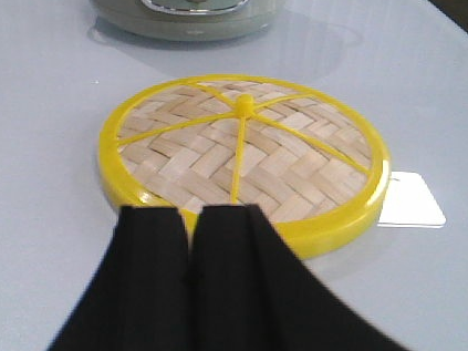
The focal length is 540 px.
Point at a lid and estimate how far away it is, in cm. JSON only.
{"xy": [245, 152], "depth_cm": 37.8}
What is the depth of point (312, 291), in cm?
8.4
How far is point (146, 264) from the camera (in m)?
0.092
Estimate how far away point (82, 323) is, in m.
0.078
